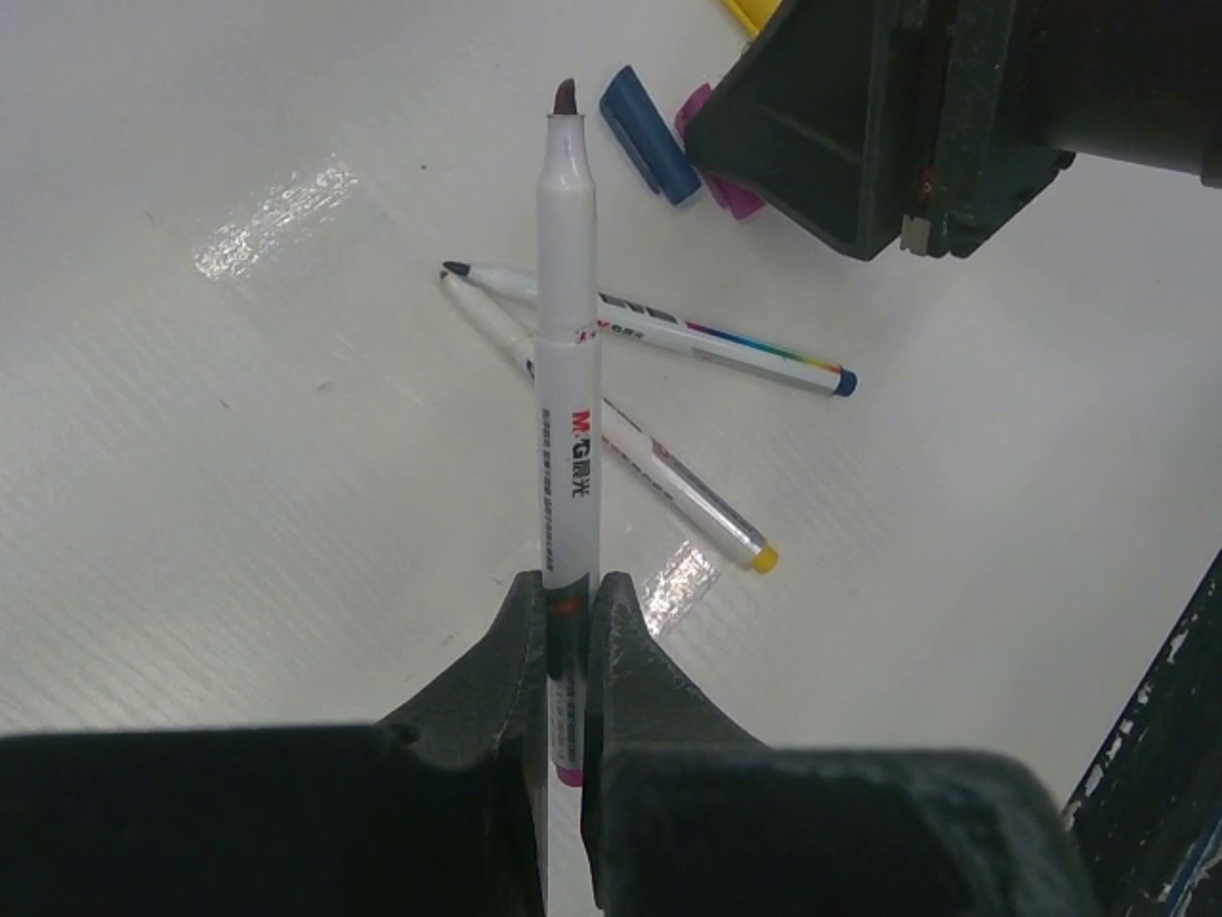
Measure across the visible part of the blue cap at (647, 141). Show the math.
Real size ≈ 4.0 cm
Edge pixels: (611, 81), (683, 199)
Apparent size = √((683 - 611)² + (199 - 81)²) = 138 px
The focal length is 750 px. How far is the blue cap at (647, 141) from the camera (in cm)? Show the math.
Depth = focal length × real size / apparent size = 750 × 4.0 / 138 = 21.7 cm
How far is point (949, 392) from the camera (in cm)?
26.8
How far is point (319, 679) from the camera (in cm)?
18.8
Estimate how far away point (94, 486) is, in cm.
17.3
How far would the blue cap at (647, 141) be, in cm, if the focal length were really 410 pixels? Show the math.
Depth = focal length × real size / apparent size = 410 × 4.0 / 138 = 11.9 cm
